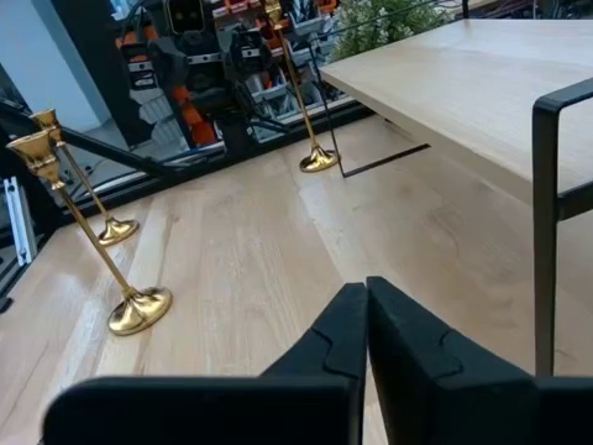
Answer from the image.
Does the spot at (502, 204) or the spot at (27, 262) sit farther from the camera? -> The spot at (27, 262).
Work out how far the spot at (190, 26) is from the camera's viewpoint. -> 53.3 cm.
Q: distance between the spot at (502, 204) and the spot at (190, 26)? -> 44.5 cm.
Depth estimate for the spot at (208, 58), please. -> 54.7 cm.
